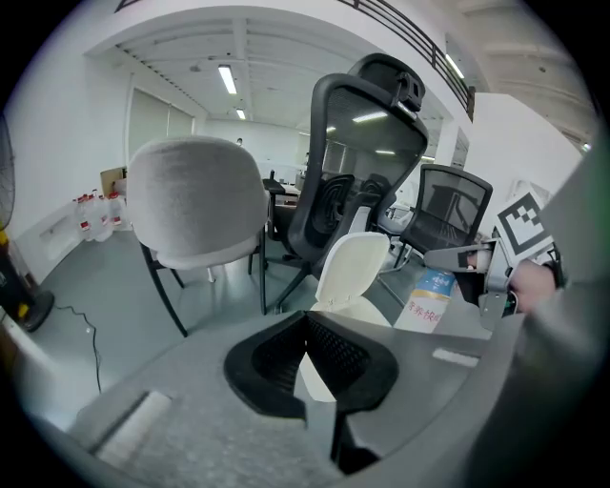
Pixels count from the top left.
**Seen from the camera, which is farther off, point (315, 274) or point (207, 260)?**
point (315, 274)

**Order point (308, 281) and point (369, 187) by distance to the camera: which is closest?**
point (369, 187)

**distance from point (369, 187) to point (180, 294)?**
1176 millimeters

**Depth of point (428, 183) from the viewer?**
744 millimeters

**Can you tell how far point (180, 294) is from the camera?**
699 millimeters

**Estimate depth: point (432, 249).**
781 millimeters

